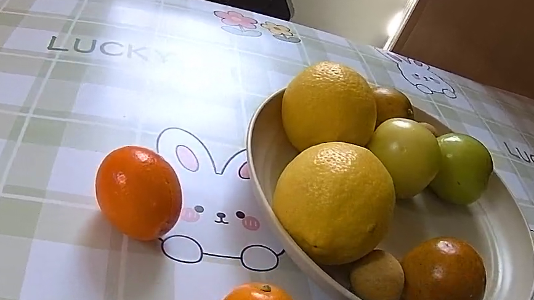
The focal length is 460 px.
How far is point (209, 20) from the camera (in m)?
0.372
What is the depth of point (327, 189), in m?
0.188
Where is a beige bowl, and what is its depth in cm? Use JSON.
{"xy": [493, 224], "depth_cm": 28.2}
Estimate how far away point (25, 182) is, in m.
0.202
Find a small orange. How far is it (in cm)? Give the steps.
Pixel: (137, 188)
Edge pixels: (104, 158), (172, 226)
Size in the image = sqrt((172 - 104)^2 + (226 - 158)^2) = 96 px
True size: about 4.1 cm
Distance from the camera = focal length * true size / size in the image = 460 * 4.1 / 96 = 19.6 cm
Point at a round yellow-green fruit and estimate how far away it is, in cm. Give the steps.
Pixel: (332, 196)
Edge pixels: (298, 154), (375, 246)
Size in the image = sqrt((375 - 298)^2 + (246 - 154)^2) = 120 px
True size: about 5.2 cm
Distance from the camera = focal length * true size / size in the image = 460 * 5.2 / 120 = 19.9 cm
